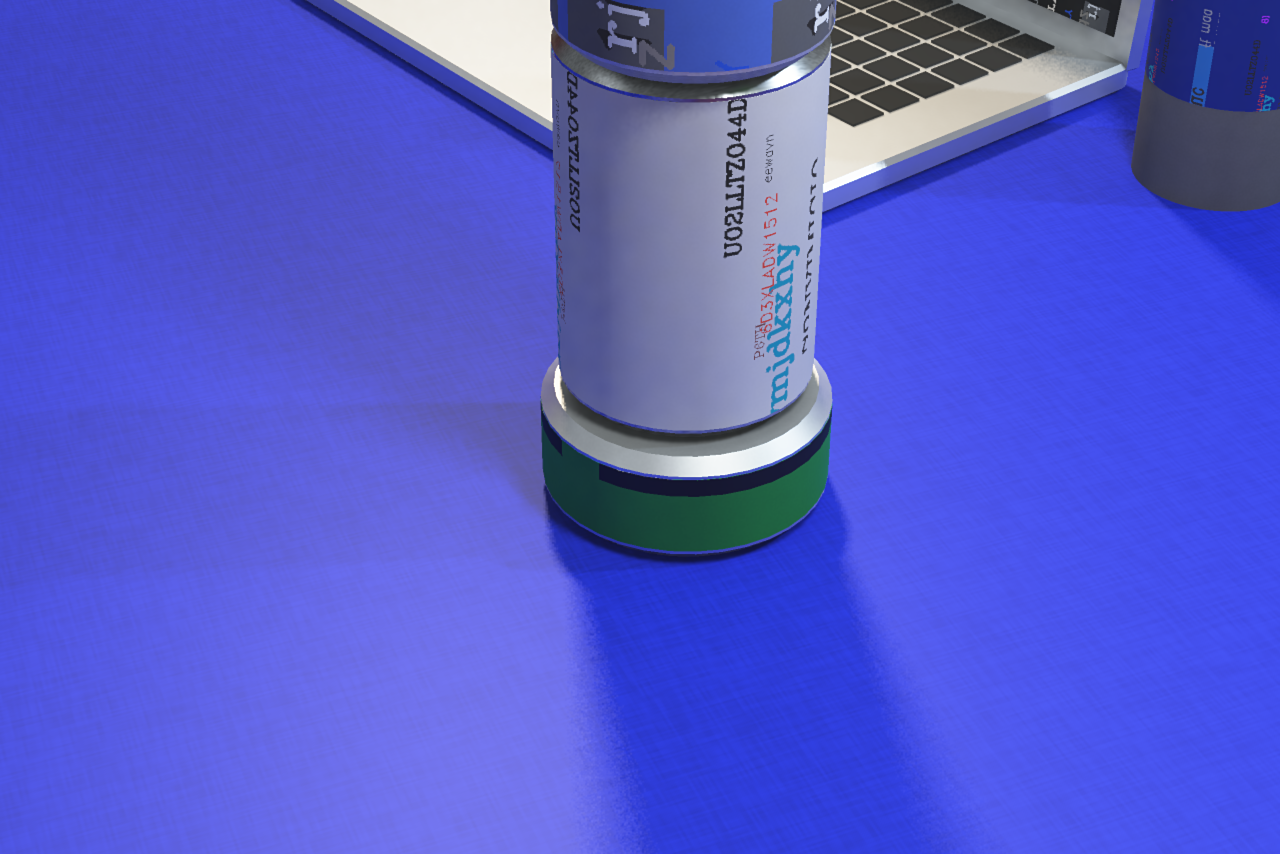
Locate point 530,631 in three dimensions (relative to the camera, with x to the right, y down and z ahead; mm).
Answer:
(-30, 56, 585)

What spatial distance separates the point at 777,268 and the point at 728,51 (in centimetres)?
7.1

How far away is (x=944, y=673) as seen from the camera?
1.874 ft

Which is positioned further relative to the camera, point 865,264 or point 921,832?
point 865,264

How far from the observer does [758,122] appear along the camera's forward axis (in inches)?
21.42

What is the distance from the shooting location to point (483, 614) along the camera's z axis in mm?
591

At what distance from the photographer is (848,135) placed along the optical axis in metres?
0.801

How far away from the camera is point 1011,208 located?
0.780m

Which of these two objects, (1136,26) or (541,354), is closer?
(541,354)

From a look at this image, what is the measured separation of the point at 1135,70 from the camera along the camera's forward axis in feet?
2.869

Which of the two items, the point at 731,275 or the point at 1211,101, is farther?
the point at 1211,101

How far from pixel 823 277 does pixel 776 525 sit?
6.02 inches

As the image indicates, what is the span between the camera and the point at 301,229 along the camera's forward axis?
2.515 feet

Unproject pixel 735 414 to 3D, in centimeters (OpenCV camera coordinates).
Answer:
(2.6, -0.3, 59.4)

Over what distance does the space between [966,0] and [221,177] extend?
1.058ft

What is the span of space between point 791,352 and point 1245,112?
0.251 m

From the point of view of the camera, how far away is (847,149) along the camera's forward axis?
792 millimetres

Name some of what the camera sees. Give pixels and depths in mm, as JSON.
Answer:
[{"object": "can", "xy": [687, 241], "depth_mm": 559}]
